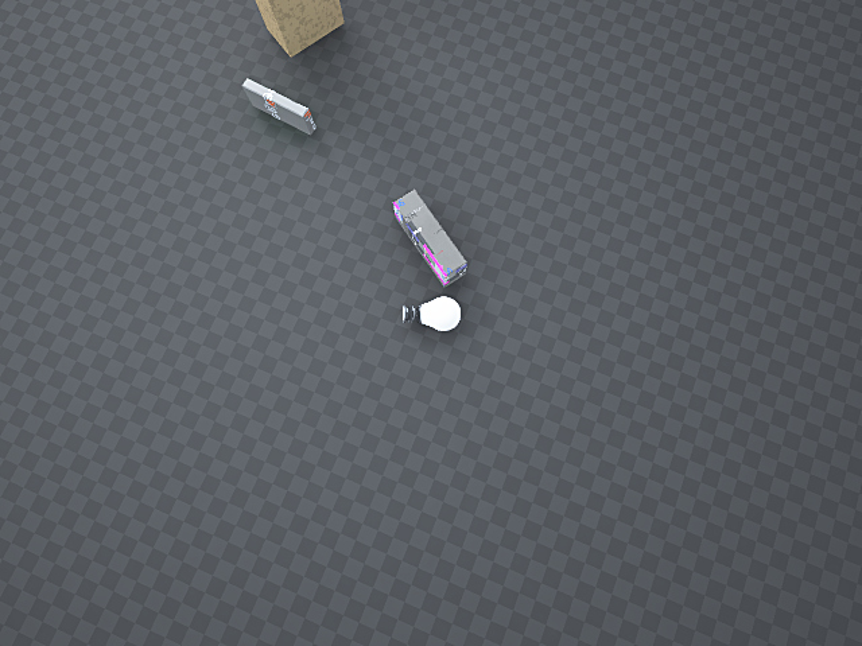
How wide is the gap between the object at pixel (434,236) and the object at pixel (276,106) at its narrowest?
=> About 10.3 cm.
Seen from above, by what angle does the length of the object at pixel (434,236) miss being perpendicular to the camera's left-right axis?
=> About 32 degrees.
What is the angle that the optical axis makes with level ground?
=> About 78 degrees.
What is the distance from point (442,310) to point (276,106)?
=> About 21.4 cm.
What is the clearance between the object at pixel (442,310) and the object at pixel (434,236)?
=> About 1.1 cm.
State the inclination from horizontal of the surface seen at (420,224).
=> About 1 degree.
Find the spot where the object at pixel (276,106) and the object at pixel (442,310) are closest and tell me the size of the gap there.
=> About 16.9 cm.
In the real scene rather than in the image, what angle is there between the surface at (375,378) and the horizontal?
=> About 0 degrees.
